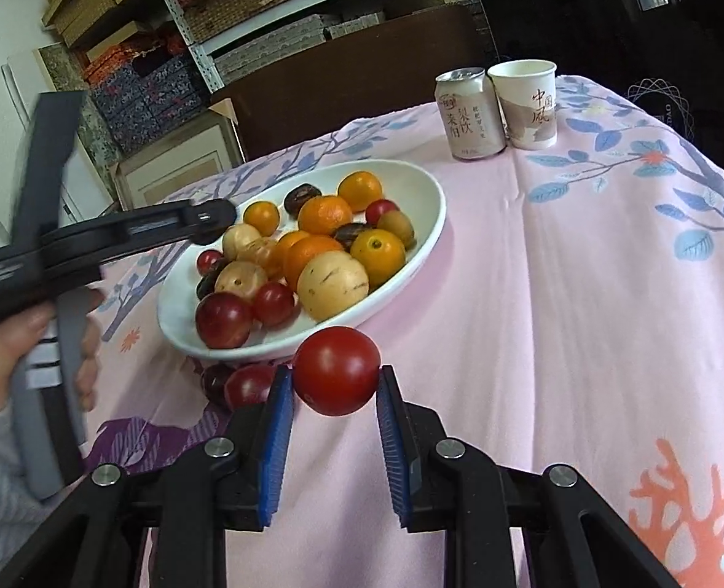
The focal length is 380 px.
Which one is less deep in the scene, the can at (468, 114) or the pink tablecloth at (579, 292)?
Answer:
The pink tablecloth is closest.
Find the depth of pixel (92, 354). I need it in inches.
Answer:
6.6 in or so.
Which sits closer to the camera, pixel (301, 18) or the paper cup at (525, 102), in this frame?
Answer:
The paper cup at (525, 102), by the look of it.
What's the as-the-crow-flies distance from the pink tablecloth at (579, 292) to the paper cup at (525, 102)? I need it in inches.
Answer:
Roughly 8.5 in in a straight line.
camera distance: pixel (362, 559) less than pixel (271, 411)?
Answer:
No
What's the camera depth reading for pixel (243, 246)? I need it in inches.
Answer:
12.8 in or so.
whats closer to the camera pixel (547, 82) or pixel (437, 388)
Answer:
Closer: pixel (437, 388)
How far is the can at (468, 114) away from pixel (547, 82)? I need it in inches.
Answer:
About 3.5 in apart.
